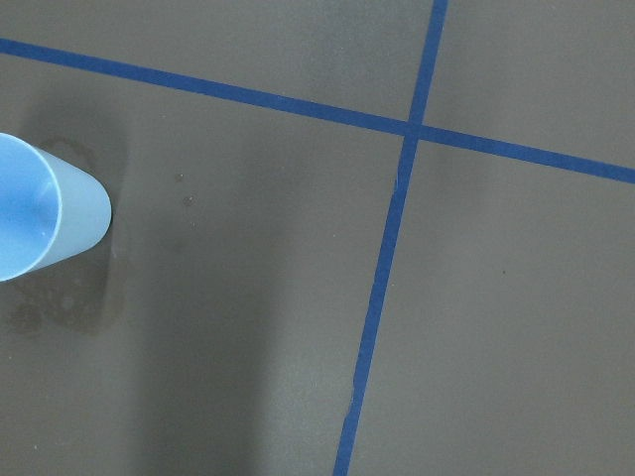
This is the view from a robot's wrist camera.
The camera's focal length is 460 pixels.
The spot at pixel column 2, row 368 is how far from the camera? I need it in centimeters. Round it. From where the picture was taken, the spot at pixel column 2, row 368 is about 32cm away.
The spot at pixel column 83, row 148 — depth? I need it in centimeters. Round it. The camera is separated from the spot at pixel column 83, row 148 by 31cm.
Say how far the spot at pixel column 592, row 245 is from the spot at pixel column 2, row 368. I need it in centimeters. Round it. From the spot at pixel column 592, row 245 to the spot at pixel column 2, row 368 it is 42cm.
Give me the range from the camera to the spot at pixel column 394, row 227. I need it in centimeters. Round it. The depth of the spot at pixel column 394, row 227 is 32cm.
Checking: how far is the spot at pixel column 448, row 341 from my camera right now? I need it in centimeters. Round it. The z-distance from the camera to the spot at pixel column 448, row 341 is 32cm.
